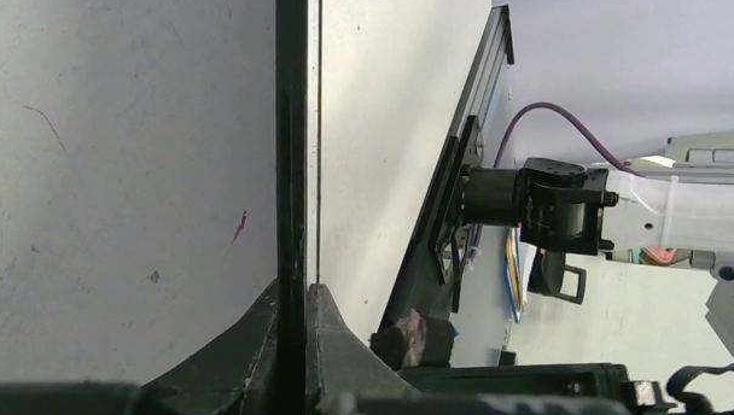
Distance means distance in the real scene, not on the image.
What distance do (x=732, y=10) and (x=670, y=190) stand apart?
0.33 meters

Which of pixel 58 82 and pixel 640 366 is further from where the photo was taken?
pixel 640 366

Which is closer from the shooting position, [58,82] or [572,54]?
[58,82]

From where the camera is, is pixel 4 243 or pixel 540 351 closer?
pixel 4 243

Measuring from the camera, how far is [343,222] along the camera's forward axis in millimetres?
348

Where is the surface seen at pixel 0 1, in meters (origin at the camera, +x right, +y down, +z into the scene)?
(-0.104, -0.058, 0.140)

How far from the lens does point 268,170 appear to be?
265mm

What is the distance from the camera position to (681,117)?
810 millimetres

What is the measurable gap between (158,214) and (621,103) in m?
0.77

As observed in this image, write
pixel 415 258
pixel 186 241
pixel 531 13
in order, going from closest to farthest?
pixel 186 241, pixel 415 258, pixel 531 13

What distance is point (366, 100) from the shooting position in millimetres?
368

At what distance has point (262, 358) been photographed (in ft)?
0.29

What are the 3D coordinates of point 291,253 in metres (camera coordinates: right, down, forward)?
(-0.015, 0.009, 0.099)

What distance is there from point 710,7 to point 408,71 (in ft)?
1.45

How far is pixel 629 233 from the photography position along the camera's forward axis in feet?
1.58

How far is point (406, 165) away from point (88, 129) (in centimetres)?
30.6

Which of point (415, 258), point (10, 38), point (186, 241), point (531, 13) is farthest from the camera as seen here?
point (531, 13)

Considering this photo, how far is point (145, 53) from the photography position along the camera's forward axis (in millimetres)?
189

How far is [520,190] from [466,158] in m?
0.08

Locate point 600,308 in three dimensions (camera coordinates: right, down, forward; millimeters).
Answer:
(1145, 502, 2670)

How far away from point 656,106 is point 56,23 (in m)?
0.83

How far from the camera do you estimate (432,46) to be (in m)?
0.49

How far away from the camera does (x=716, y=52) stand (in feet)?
2.32
